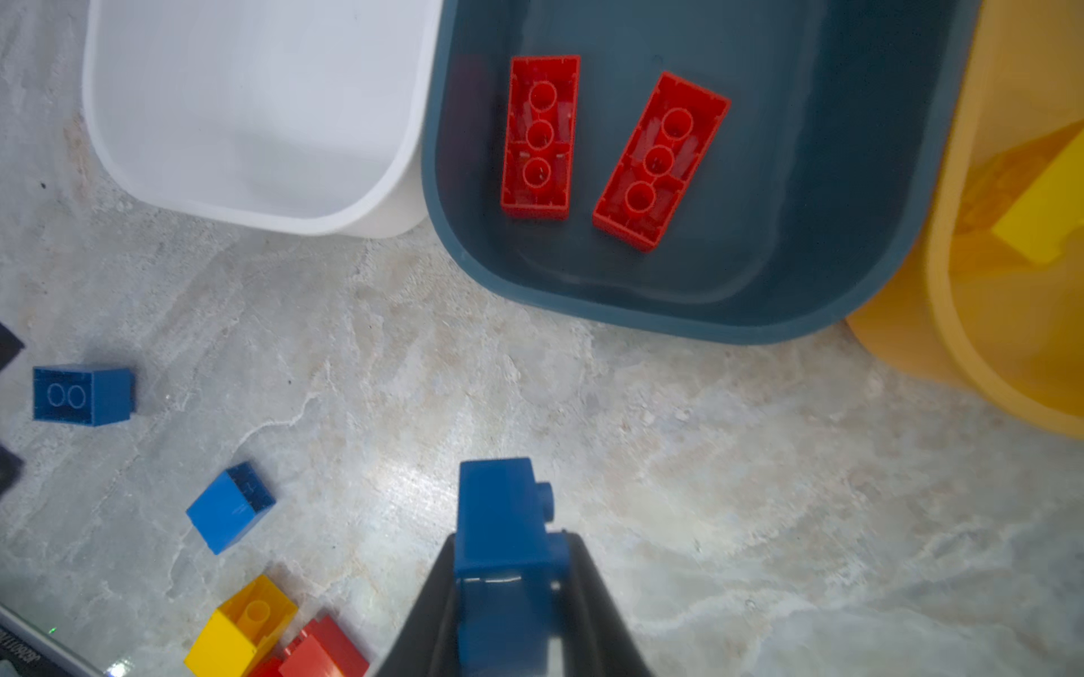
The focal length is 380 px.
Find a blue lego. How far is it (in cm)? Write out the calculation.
Position in the image: (235, 501)
Edges: (209, 485), (250, 528)
Apparent size = √((250 − 209)² + (528 − 485)²) = 59 px
Physical size ≈ 3.4 cm
Distance = focal length × physical size ÷ apparent size = 380 × 3.4 ÷ 59 = 21.9 cm
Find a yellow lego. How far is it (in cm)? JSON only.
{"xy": [246, 626], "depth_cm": 20.7}
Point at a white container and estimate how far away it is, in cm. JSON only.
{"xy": [254, 106], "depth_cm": 22.4}
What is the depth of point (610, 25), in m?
0.187
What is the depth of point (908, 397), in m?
0.174
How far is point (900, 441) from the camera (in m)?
0.175
